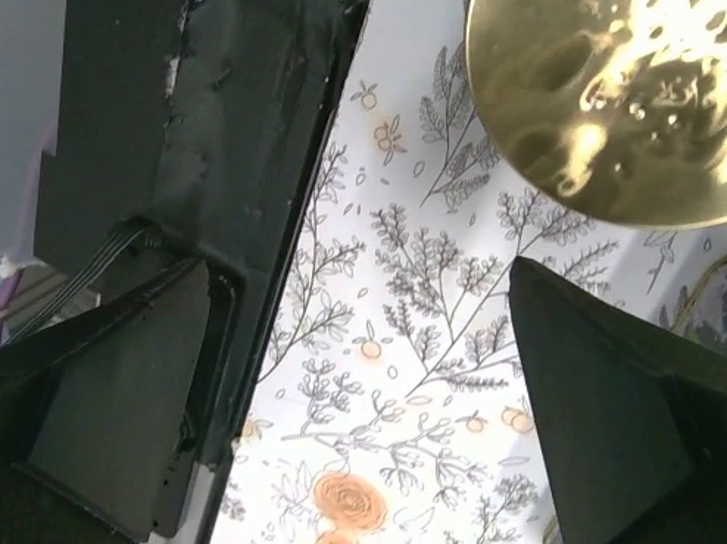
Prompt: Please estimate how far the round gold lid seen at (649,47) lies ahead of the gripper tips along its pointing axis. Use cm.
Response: 1.6 cm

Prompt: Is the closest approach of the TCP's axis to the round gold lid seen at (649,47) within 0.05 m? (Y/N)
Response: N

